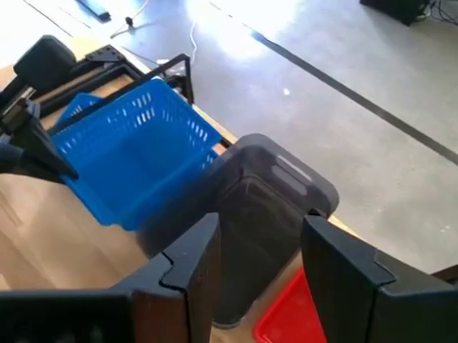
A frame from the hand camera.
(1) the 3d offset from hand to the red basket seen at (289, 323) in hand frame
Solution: right 2 inches, then down 10 inches, then forward 8 inches
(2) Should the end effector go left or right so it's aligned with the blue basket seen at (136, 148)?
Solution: left
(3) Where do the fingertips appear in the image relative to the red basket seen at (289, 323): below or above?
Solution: above
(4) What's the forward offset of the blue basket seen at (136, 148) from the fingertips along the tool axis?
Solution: 12 inches
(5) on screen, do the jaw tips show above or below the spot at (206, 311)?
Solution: above
